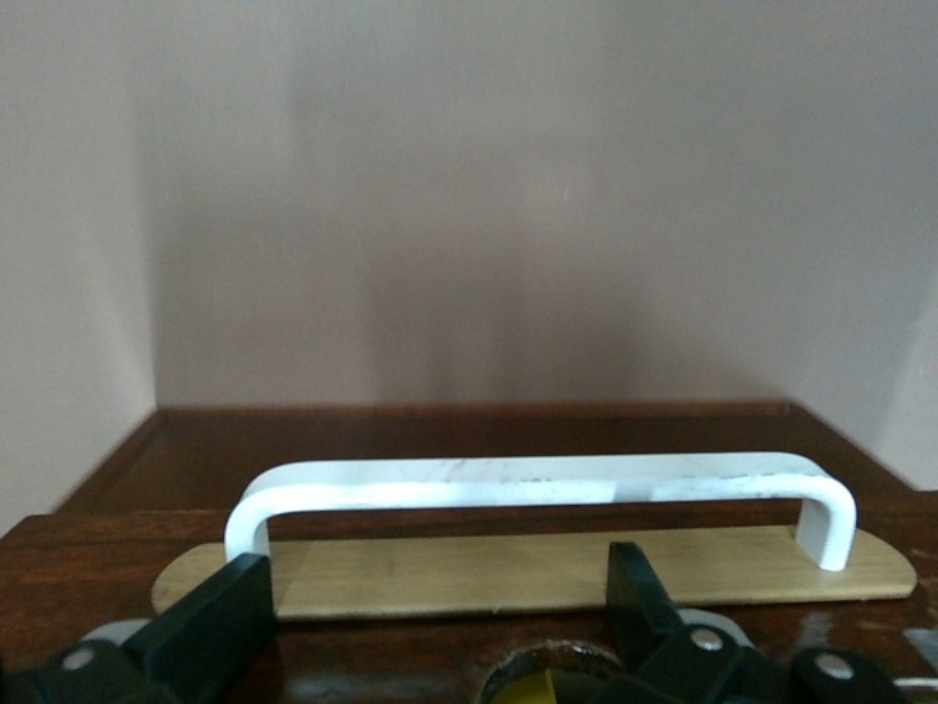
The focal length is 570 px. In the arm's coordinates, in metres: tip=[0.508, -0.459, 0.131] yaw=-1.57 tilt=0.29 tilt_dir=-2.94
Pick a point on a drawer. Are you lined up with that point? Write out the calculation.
Drawer: at (534, 571)
Going straight down, the gripper lands at: (437, 573)
Offset right in the picture ≈ 0.027 m
Offset up in the picture ≈ 0.006 m
Picture right, in the arm's axes = (cos(yaw), sin(yaw)) = (cos(-1.57), sin(-1.57)) = (0.001, -1.000)
Picture up, in the arm's axes = (-sin(yaw), cos(yaw)) = (1.000, 0.001)
Move = offset right * picture right + offset up * picture up = 0.027 * (0.001, -1.000) + 0.006 * (1.000, 0.001) = (0.006, -0.027) m
New position = tip + move = (0.508, -0.459) + (0.006, -0.027) = (0.514, -0.486) m
Length of the move = sqrt(0.006^2 + (-0.027)^2) = 0.028 m
Lined up (within 0.02 m)? 0.028 >= 0.02, so no
